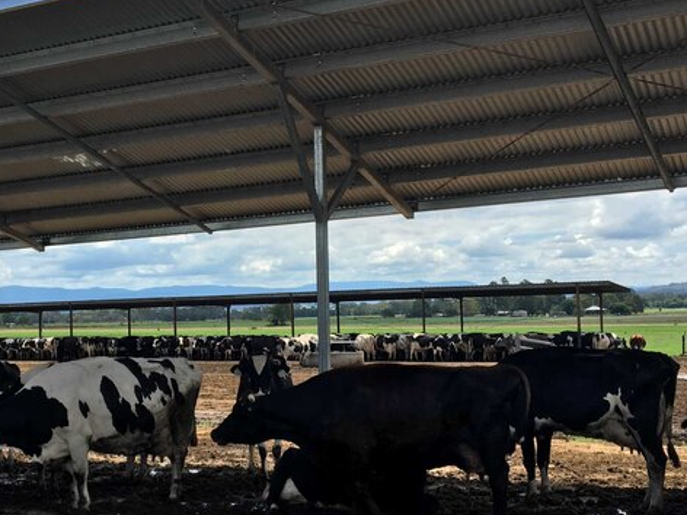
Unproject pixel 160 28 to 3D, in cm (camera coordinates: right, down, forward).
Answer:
(-211, -265, 926)

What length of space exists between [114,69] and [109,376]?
400 centimetres

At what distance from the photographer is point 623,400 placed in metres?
9.91

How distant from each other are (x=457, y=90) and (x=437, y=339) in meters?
30.5

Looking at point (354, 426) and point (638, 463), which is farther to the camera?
point (638, 463)

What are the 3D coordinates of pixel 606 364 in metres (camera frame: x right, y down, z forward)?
(3.11, 1.28, 10.17)

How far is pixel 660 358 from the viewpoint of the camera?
988cm

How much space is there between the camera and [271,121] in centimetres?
1151

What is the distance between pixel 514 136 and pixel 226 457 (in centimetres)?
662

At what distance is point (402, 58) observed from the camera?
32.2 feet

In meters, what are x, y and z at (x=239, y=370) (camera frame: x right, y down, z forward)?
(-1.82, 1.97, 14.05)

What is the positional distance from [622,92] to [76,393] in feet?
25.4

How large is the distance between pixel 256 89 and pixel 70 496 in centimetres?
588

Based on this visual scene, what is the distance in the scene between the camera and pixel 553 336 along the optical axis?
3560cm

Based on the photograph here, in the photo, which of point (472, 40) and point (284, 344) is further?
point (284, 344)

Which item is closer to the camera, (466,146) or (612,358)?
(612,358)

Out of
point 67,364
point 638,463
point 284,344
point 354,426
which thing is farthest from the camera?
point 284,344

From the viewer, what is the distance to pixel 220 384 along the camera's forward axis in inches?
1048

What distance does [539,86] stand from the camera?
412 inches

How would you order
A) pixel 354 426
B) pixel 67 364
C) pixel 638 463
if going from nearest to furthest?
pixel 354 426 → pixel 67 364 → pixel 638 463

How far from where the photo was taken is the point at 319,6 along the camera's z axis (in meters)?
8.87

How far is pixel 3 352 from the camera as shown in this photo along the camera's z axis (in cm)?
4411

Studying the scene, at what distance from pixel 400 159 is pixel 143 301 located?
98.4 feet
